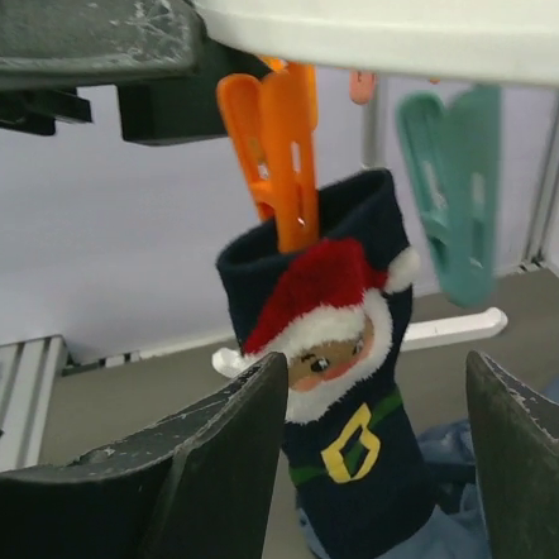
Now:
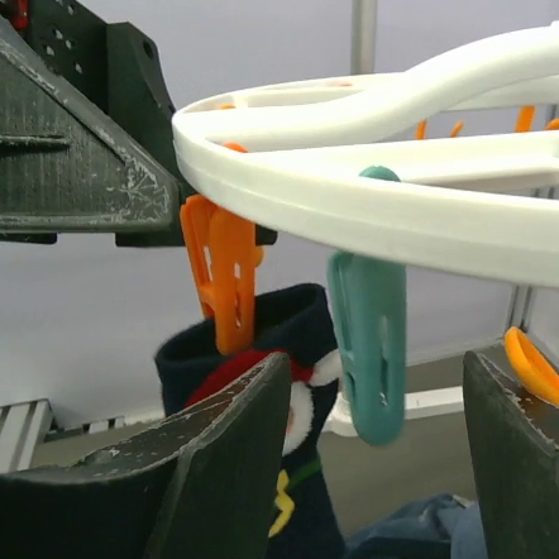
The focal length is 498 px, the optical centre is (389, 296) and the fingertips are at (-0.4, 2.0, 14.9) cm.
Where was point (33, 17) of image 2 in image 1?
out of view
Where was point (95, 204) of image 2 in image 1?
[97, 42]
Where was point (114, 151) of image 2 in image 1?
out of view
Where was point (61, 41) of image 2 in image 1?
out of view
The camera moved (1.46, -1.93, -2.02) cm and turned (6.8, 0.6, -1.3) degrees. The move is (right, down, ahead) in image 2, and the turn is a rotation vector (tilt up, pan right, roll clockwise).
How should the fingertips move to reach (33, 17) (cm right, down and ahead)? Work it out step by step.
Match in image 1: out of view, so can't triangulate
Estimated depth ≈ 18.1 cm
Right of the camera ≈ -13.1 cm
Down from the camera ≈ -10.3 cm
From the fingertips = (right, down, depth) - fingertips = (-13.1, -10.3, 18.1) - (-0.4, 2.0, 14.9) = (-12.7, -12.3, 3.2) cm
If I closed now, would that point be between the fingertips? no
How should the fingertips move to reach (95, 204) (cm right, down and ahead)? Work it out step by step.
Match in image 1: (97, 42)
Lens distortion: small
With the camera's turn undone = (97, 42) rotated by (-6.8, -0.6, 1.3) degrees = (110, 105)
Parallax in y = 105 - 204 = -99 px
Pixels from centre = 105 - 296 = -191 px
Depth = (focal length · move down - pixels from centre · move ahead) / parallax = (498 · (-1.93) - (-191) · (-2.02)) / (-99) = (-961.14 - 385.82) / (-99) = -1346.96 / (-99) = 13.6 cm
Right of the camera = (x - centre x) · depth / focal length = (95 - 389) · 13.6 / 498 = -8.0 cm
Down from the camera = (y - centre y) · depth / focal length = (204 - 296) · 13.6 / 498 = -2.5 cm
From the fingertips = (right, down, depth) - fingertips = (-8.0, -2.5, 13.6) - (-0.4, 2.0, 14.9) = (-7.6, -4.5, -1.3) cm
If I closed now, would that point be between the fingertips? no
